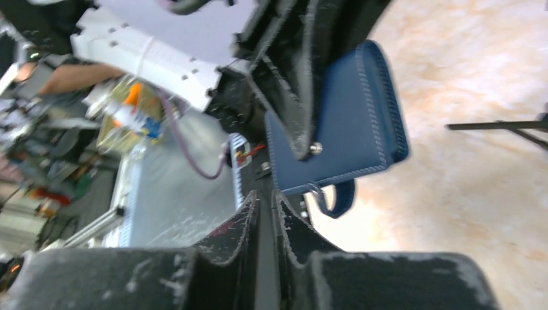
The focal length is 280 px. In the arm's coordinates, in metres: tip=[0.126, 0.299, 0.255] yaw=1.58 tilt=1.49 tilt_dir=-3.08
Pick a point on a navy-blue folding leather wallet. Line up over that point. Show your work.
Navy-blue folding leather wallet: at (360, 145)
Spot straight below the gripper: (390, 276)
Offset right in the picture ≈ 0.048 m (measured parallel to the ground, though from here the point appears left of the landing spot)
Offset up in the picture ≈ 0.026 m
Picture right, in the arm's axes = (cos(yaw), sin(yaw)) = (cos(1.58), sin(1.58)) = (-0.009, 1.000)
Picture up, in the arm's axes = (-sin(yaw), cos(yaw)) = (-1.000, -0.009)
Move = offset right × picture right + offset up × picture up = 0.048 × (-0.009, 1.000) + 0.026 × (-1.000, -0.009) = (-0.026, 0.048) m
Target = tip + move = (0.126, 0.299) + (-0.026, 0.048) = (0.100, 0.347) m
Length of the move = √((-0.026)² + 0.048²) = 0.055 m
Lined up before the move (within 0.02 m)? 0.055 ≥ 0.02, so no
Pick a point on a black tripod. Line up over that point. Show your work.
Black tripod: at (514, 127)
Spot straight below the gripper: (390, 276)
Offset right in the picture ≈ 0.160 m
Offset up in the picture ≈ 0.112 m
Picture right, in the arm's axes = (cos(yaw), sin(yaw)) = (cos(1.58), sin(1.58)) = (-0.009, 1.000)
Picture up, in the arm's axes = (-sin(yaw), cos(yaw)) = (-1.000, -0.009)
Move = offset right × picture right + offset up × picture up = 0.160 × (-0.009, 1.000) + 0.112 × (-1.000, -0.009) = (-0.113, 0.159) m
Target = tip + move = (0.126, 0.299) + (-0.113, 0.159) = (0.013, 0.458) m
Length of the move = √((-0.113)² + 0.159²) = 0.195 m
Lined up before the move (within 0.02 m)? 0.195 ≥ 0.02, so no
